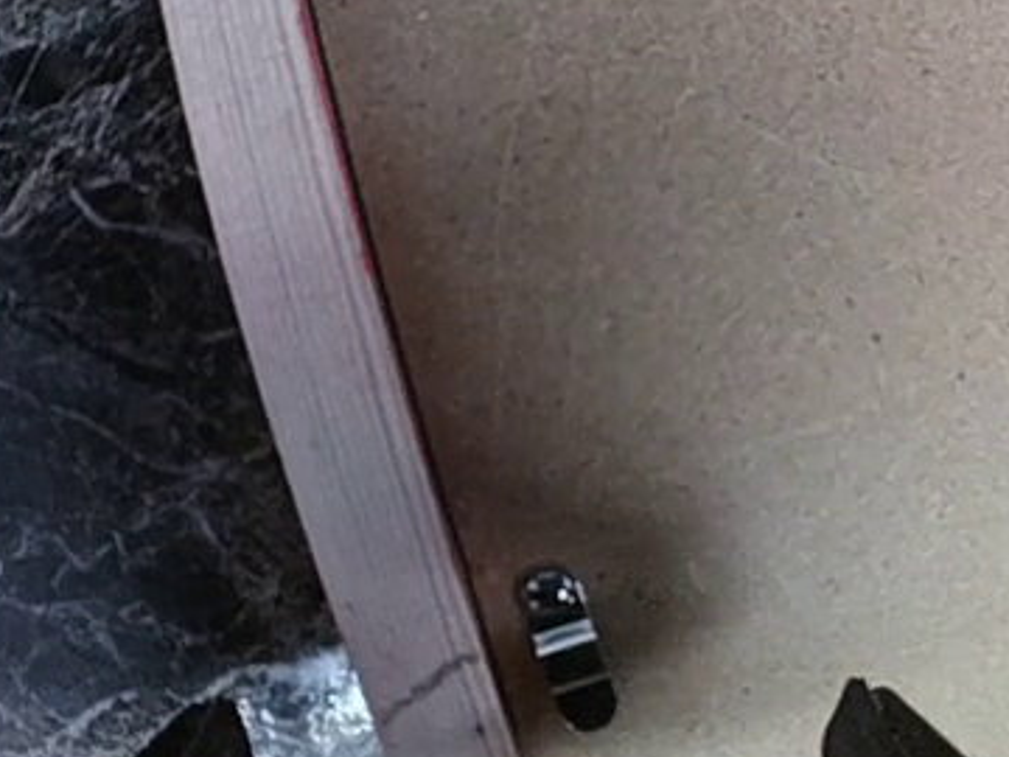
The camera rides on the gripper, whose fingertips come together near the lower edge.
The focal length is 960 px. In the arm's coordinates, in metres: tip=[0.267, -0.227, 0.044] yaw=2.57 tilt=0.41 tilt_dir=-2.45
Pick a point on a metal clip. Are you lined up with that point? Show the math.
Metal clip: at (564, 643)
Spot straight below the gripper: (511, 636)
Error right in the image ≈ 0.008 m
Error up in the image ≈ -0.001 m
Image right, in the arm's axes = (cos(yaw), sin(yaw)) = (cos(2.57), sin(2.57)) = (-0.841, 0.541)
Image up, in the arm's axes = (-sin(yaw), cos(yaw)) = (-0.541, -0.841)
Move = error right × image right + error up × image up = 0.008 × (-0.841, 0.541) + (-0.001) × (-0.541, -0.841) = (-0.006, 0.005) m
Target = tip + move = (0.267, -0.227) + (-0.006, 0.005) = (0.261, -0.222) m
Distance to move = √((-0.006)² + 0.005²) = 0.008 m
Lined up (within 0.02 m)? 0.008 < 0.02, so yes
